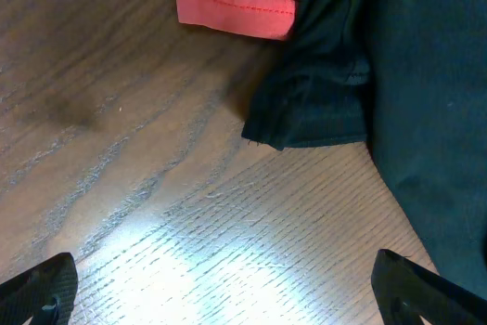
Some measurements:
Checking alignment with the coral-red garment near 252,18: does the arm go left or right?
right
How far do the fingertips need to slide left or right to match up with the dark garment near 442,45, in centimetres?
11 centimetres right
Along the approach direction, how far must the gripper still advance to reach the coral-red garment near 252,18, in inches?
around 3 inches
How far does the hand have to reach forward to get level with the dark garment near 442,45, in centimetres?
around 8 centimetres
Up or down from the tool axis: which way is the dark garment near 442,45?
up
